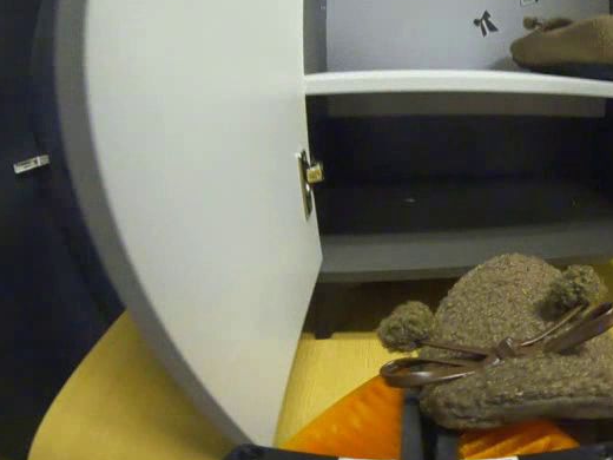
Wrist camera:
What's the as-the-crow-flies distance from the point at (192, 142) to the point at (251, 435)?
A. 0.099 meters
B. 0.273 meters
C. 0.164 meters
C

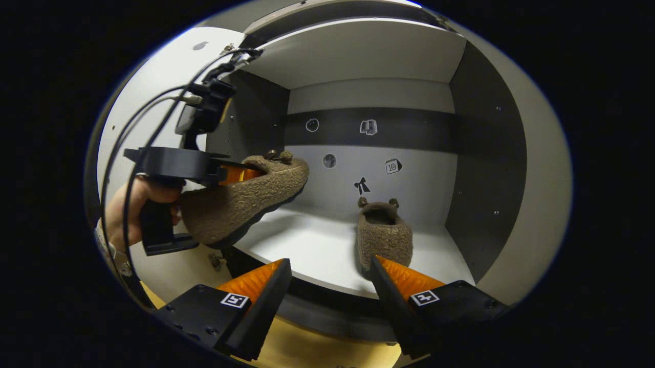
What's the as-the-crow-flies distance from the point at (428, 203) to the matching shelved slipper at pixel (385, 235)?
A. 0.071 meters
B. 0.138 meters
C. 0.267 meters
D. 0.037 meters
C

